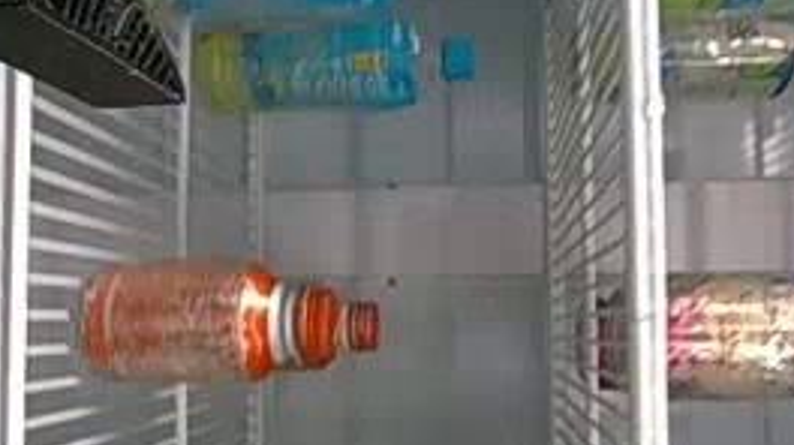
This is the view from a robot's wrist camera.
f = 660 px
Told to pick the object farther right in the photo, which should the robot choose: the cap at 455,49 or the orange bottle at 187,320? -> The cap
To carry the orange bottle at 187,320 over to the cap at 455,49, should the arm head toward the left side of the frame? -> No
